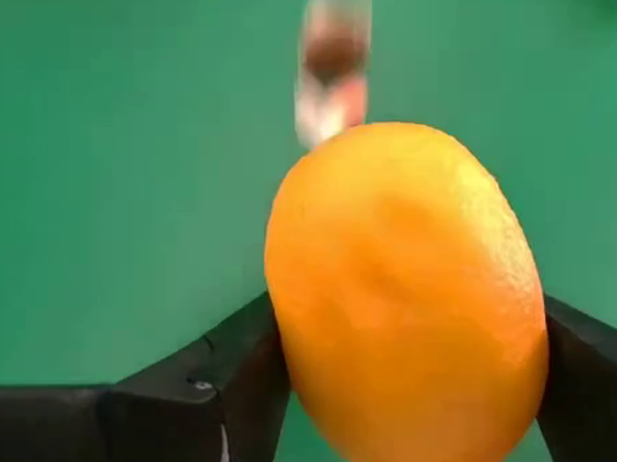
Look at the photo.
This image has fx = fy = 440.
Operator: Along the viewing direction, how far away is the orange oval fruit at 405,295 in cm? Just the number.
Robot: 7.4
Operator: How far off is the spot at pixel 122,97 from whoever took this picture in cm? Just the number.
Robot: 17.2
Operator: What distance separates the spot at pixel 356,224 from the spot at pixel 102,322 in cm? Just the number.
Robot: 12.0
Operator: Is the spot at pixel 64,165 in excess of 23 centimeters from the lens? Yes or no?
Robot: no
